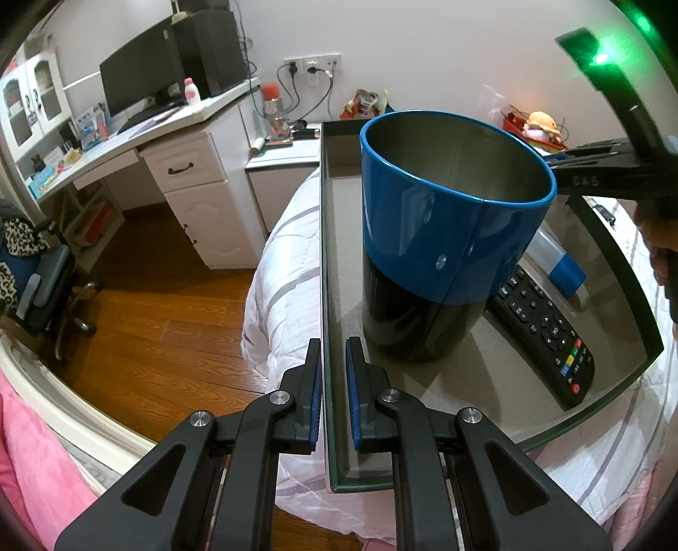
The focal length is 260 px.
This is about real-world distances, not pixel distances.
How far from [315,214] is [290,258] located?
0.050 metres

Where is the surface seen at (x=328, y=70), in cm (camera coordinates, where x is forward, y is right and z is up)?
(85.2, -1.3, 88.0)

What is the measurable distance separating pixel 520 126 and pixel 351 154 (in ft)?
3.785

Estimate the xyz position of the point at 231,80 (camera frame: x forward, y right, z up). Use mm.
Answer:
(722, -377, 746)

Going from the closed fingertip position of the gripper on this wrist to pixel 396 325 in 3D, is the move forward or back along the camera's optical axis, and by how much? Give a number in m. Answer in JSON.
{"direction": "back", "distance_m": 0.020}

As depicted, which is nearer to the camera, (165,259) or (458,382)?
(458,382)

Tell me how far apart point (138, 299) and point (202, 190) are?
29.87 inches

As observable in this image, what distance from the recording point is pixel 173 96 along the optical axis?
80.7cm

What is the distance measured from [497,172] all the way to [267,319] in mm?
171

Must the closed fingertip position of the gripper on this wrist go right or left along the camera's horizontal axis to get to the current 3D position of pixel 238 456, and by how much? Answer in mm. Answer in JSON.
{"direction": "left", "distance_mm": 23}

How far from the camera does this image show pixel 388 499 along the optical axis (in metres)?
0.097

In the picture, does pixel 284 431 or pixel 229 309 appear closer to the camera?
pixel 284 431

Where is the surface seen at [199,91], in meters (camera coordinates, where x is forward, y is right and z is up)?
(0.656, -0.464, 0.659)

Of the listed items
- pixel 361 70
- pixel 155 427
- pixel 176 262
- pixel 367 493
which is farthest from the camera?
pixel 176 262

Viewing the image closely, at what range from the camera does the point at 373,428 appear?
0.066 meters

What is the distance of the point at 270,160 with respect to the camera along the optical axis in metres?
0.887

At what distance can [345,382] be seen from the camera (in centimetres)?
13.3

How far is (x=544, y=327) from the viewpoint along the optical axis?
0.122 metres

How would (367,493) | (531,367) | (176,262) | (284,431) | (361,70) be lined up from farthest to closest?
1. (176,262)
2. (361,70)
3. (531,367)
4. (367,493)
5. (284,431)

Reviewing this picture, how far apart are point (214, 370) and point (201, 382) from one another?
0.071 meters

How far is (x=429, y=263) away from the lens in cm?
7.3

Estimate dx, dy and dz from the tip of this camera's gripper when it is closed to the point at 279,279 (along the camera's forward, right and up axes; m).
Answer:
(0.059, -0.038, 0.034)

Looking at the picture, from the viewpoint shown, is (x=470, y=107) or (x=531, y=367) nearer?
(x=531, y=367)

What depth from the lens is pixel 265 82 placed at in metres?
0.902

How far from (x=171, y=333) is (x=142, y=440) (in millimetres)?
501

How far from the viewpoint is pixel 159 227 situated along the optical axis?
4.714 ft

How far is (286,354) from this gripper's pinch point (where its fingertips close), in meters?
0.036
